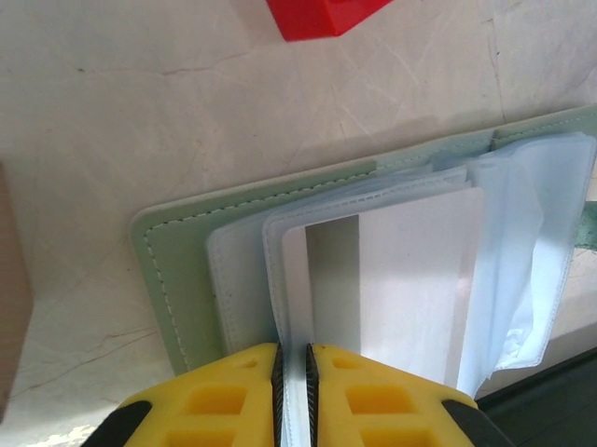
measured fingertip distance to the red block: 0.077 m.
